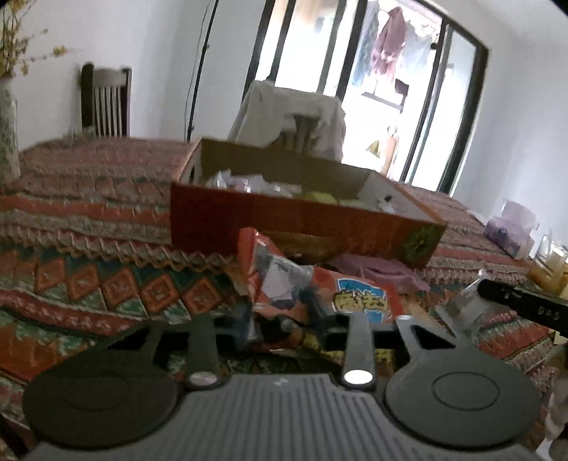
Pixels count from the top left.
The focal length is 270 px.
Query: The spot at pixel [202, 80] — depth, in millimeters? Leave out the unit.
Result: 1560
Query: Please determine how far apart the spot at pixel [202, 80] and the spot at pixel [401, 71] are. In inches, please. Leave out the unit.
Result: 92
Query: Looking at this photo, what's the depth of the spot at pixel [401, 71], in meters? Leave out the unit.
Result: 2.46
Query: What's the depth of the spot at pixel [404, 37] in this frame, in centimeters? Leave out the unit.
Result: 206
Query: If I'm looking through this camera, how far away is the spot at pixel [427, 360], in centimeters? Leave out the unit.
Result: 6
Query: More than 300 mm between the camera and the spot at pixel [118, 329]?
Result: nope
